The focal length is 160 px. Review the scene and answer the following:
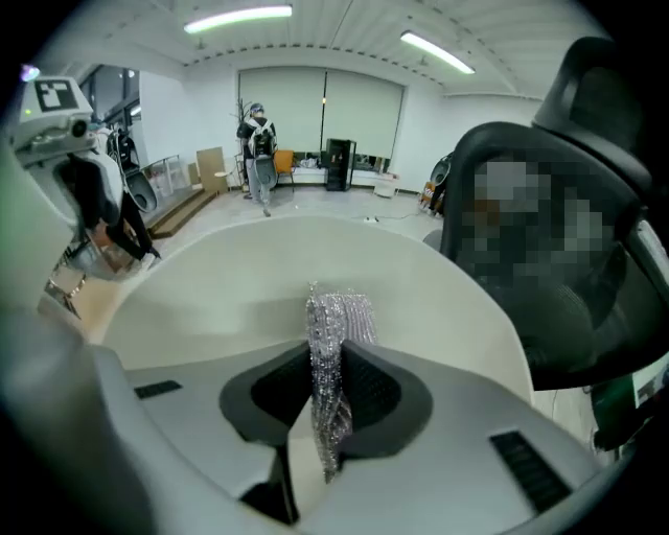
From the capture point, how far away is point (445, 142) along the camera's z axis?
105.39 inches

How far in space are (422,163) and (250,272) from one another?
4483 millimetres

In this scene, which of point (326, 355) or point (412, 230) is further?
point (412, 230)

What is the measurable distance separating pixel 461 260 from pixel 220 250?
0.341m

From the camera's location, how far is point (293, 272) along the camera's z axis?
0.600ft

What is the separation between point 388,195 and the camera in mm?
3288

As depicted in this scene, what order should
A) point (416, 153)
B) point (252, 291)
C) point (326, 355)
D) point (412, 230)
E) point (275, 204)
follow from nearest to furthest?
point (326, 355) → point (252, 291) → point (412, 230) → point (275, 204) → point (416, 153)

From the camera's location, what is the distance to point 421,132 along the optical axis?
269.7cm

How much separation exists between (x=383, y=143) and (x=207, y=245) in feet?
14.235

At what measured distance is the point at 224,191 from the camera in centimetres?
295.9

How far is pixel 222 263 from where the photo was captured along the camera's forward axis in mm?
149

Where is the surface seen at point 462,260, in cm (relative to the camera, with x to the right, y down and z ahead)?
(21.5, -0.4, 21.8)

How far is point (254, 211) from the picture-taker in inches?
92.64

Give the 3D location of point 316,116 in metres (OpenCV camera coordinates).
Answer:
(-0.341, -3.097, 2.600)

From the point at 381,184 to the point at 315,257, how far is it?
368.2cm

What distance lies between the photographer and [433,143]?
2787 millimetres

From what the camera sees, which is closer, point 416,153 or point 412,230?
point 412,230
